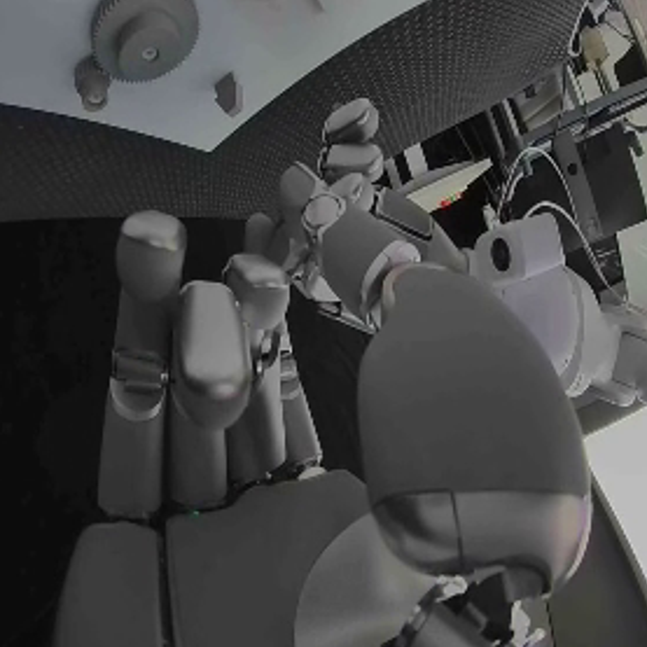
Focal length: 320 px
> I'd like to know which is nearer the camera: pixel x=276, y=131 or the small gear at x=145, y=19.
small gear at x=145, y=19
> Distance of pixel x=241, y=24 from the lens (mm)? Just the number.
163
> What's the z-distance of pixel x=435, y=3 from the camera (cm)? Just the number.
21.0
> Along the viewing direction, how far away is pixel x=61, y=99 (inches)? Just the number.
5.3
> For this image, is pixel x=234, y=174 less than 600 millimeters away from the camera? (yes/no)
yes
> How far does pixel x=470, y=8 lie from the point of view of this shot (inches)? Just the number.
8.8
